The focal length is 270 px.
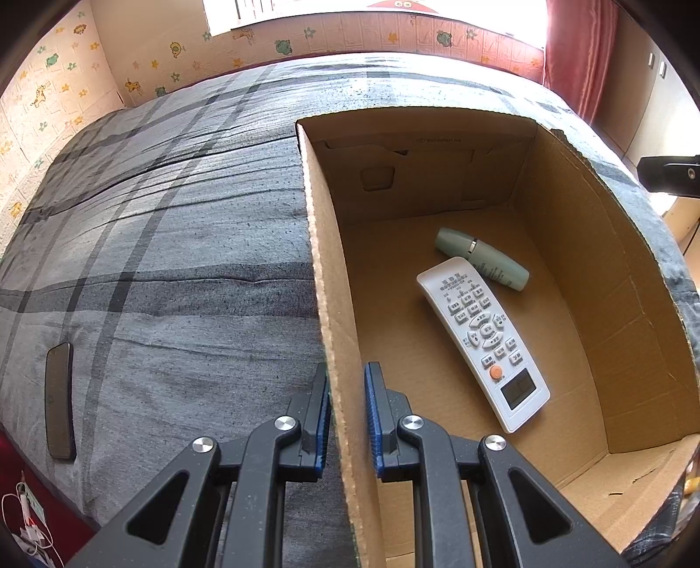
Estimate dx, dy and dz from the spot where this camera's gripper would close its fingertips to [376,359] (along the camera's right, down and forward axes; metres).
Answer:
(0.022, 0.005, 0.054)

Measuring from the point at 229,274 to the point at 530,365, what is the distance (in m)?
0.261

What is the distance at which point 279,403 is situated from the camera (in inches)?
6.80

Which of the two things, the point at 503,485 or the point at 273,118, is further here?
the point at 273,118

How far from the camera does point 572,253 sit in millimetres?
172

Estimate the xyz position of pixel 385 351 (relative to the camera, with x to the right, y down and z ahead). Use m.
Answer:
(0.028, 0.034, 0.187)

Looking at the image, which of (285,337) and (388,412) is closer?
(388,412)

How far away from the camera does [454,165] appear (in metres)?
0.203

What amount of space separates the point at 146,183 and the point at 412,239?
446 mm

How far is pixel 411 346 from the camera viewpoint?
0.187 meters

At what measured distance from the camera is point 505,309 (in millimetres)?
194

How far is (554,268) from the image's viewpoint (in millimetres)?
198

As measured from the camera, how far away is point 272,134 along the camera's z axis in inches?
14.21

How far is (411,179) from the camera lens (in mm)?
213

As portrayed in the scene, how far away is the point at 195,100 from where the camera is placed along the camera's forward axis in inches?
19.88

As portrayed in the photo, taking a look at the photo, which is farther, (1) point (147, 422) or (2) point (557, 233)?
(2) point (557, 233)

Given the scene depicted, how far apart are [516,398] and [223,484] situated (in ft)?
0.580

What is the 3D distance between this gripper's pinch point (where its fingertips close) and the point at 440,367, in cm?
8.3

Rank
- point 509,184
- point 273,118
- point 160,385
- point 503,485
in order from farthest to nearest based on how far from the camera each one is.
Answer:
point 273,118 → point 509,184 → point 160,385 → point 503,485

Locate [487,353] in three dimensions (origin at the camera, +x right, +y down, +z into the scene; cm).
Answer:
(9.6, 3.5, 16.2)

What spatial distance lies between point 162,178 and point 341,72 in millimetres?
491

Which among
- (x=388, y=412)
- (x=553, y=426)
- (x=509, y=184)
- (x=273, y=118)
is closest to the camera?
(x=388, y=412)

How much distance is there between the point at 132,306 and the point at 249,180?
208mm

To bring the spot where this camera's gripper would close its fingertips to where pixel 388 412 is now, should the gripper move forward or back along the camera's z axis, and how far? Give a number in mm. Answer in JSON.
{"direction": "back", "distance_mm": 47}

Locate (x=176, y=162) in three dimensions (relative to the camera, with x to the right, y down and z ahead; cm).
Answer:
(-29.6, -24.7, 35.8)

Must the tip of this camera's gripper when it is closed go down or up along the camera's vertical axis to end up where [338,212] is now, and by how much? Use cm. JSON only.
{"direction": "up", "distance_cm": 11.5}

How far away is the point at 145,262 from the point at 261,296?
0.564 ft
